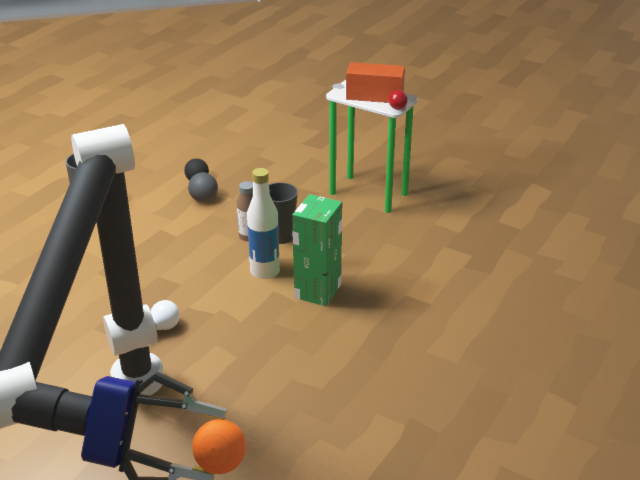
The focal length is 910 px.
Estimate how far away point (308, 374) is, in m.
1.594
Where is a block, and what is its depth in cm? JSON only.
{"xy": [373, 81], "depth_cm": 188.6}
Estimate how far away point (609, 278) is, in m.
1.816
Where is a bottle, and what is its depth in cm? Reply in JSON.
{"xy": [263, 229], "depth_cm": 174.9}
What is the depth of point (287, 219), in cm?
187.8
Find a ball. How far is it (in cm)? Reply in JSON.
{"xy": [195, 167], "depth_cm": 208.1}
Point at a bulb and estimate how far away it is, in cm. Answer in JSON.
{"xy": [165, 315], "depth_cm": 165.9}
